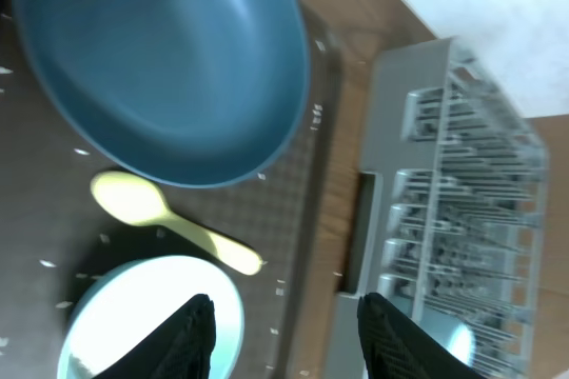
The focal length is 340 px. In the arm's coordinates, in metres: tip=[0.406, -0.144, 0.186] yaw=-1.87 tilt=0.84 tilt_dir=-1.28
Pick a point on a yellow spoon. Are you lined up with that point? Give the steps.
Yellow spoon: at (128, 195)
Spot straight below the gripper: (93, 230)
Gap right in the image: about 0.020 m
Gap up in the image: about 0.025 m
Image right, in the arm's axes = (cos(yaw), sin(yaw)) = (cos(-1.87), sin(-1.87)) = (-0.295, -0.956)
Image up, in the arm's axes = (-sin(yaw), cos(yaw)) = (0.956, -0.295)
Move = gap right * image right + gap up * image up = 0.020 * (-0.295, -0.956) + 0.025 * (0.956, -0.295) = (0.018, -0.026) m
Goal = tip + move = (0.406, -0.144) + (0.018, -0.026) = (0.424, -0.170) m
Distance to move = sqrt(0.018^2 + (-0.026)^2) = 0.032 m
Lined up (within 0.02 m)? 0.032 >= 0.02, so no
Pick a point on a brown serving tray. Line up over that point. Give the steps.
Brown serving tray: at (36, 220)
Spot straight below the gripper: (93, 230)
Gap right in the image: about -0.032 m
Gap up in the image: about 0.010 m
Image right, in the arm's axes = (cos(yaw), sin(yaw)) = (cos(-1.87), sin(-1.87)) = (-0.295, -0.956)
Image up, in the arm's axes = (-sin(yaw), cos(yaw)) = (0.956, -0.295)
Move = gap right * image right + gap up * image up = -0.032 * (-0.295, -0.956) + 0.010 * (0.956, -0.295) = (0.019, 0.028) m
Goal = tip + move = (0.406, -0.144) + (0.019, 0.028) = (0.425, -0.116) m
Distance to move = sqrt(0.019^2 + 0.028^2) = 0.034 m
Lined up before moving (within 0.02 m)? 0.034 >= 0.02, so no
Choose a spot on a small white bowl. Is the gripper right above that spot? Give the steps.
Small white bowl: at (144, 290)
Spot straight below the gripper: (93, 230)
Gap right in the image: about 0.029 m
Gap up in the image: about -0.043 m
Image right, in the arm's axes = (cos(yaw), sin(yaw)) = (cos(-1.87), sin(-1.87)) = (-0.295, -0.956)
Image up, in the arm's axes = (-sin(yaw), cos(yaw)) = (0.956, -0.295)
Move = gap right * image right + gap up * image up = 0.029 * (-0.295, -0.956) + (-0.043) * (0.956, -0.295) = (-0.050, -0.015) m
Goal = tip + move = (0.406, -0.144) + (-0.050, -0.015) = (0.356, -0.159) m
Distance to move = sqrt((-0.050)^2 + (-0.015)^2) = 0.052 m
Lined up (within 0.02 m)? 0.052 >= 0.02, so no
